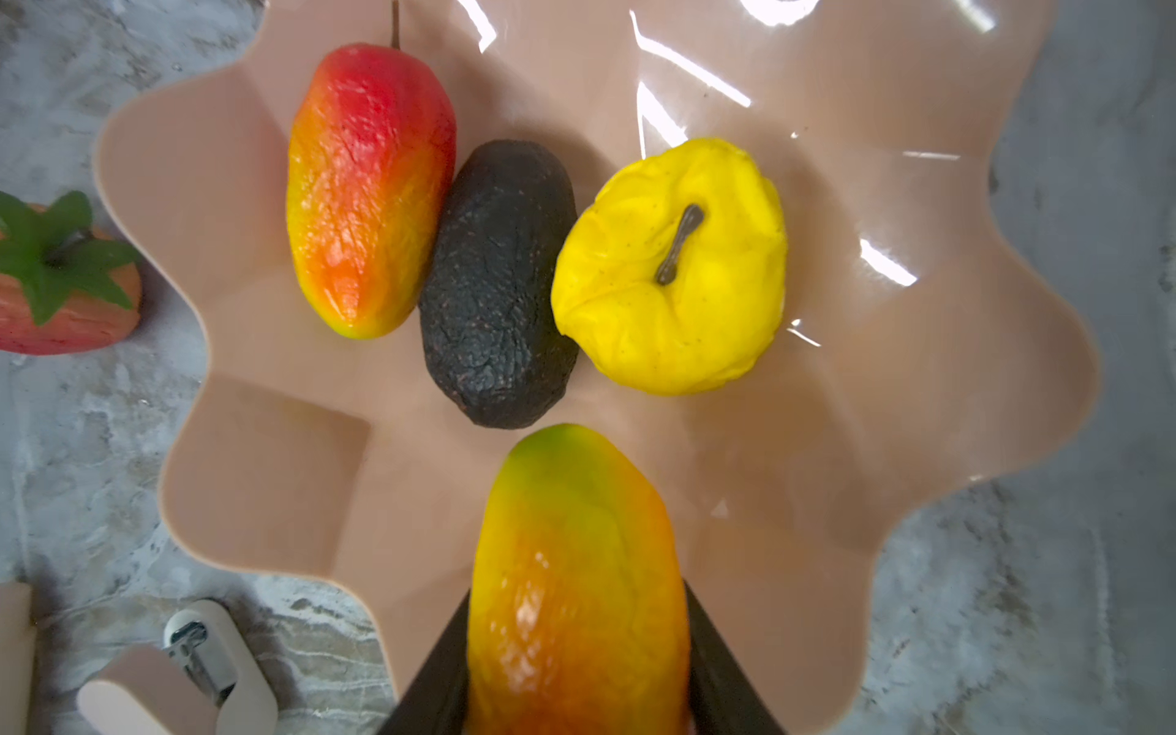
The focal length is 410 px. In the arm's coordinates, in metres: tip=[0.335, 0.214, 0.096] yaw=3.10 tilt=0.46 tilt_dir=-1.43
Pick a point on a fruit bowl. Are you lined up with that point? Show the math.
Fruit bowl: at (925, 378)
Going straight down, the gripper lands at: (592, 486)
Gap right in the picture ~ 0.097 m
Gap up in the picture ~ 0.045 m
Picture right, in the arm's axes = (cos(yaw), sin(yaw)) = (cos(3.10), sin(3.10)) = (-0.999, 0.042)
Picture up, in the arm's axes = (-sin(yaw), cos(yaw)) = (-0.042, -0.999)
Move = gap right * picture right + gap up * picture up = 0.097 * (-0.999, 0.042) + 0.045 * (-0.042, -0.999) = (-0.099, -0.041) m
New position = tip + move = (0.335, 0.214) + (-0.099, -0.041) = (0.236, 0.173) m
Length of the move = sqrt((-0.099)**2 + (-0.041)**2) = 0.107 m
Lined up (within 0.02 m)? 0.107 >= 0.02, so no
